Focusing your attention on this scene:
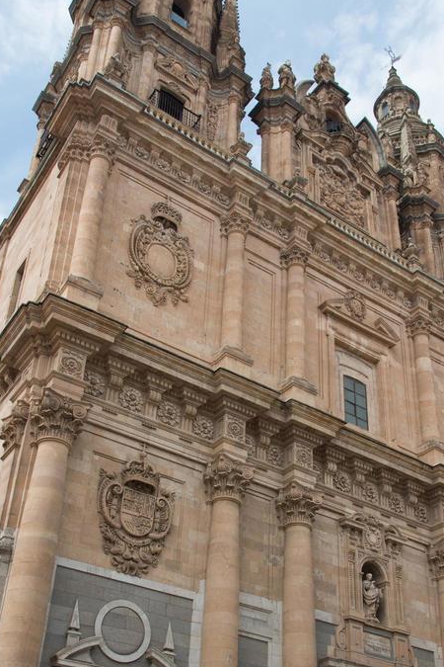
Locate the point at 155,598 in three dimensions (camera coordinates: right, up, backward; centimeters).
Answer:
(-120, -475, -1522)

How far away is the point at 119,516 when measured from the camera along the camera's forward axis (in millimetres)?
15555

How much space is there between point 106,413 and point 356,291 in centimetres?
935

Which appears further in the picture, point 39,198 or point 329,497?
point 39,198

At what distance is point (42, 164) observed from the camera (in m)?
22.1

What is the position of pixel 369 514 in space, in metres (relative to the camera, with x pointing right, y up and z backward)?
(3.36, -4.11, -19.22)

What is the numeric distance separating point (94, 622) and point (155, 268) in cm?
804

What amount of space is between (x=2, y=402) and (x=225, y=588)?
623cm

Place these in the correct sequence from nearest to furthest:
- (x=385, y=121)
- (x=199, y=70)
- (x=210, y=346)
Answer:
1. (x=210, y=346)
2. (x=199, y=70)
3. (x=385, y=121)

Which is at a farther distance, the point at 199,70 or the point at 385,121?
the point at 385,121

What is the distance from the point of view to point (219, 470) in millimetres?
16806

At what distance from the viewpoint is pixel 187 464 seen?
17.0 metres

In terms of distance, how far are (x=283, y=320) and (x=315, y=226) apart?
10.7 feet

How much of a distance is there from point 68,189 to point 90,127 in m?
1.88

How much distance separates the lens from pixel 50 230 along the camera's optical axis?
19480 millimetres

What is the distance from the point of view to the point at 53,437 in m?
15.0

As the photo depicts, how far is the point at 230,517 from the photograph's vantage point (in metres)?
16.4

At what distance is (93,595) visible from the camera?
14.5m

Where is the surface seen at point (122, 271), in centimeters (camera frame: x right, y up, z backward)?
(-214, 134, -1866)

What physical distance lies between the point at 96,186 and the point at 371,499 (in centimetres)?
936

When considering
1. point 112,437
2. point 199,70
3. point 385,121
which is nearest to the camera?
point 112,437

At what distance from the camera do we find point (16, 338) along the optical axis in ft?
55.8

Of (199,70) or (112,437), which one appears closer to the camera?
(112,437)
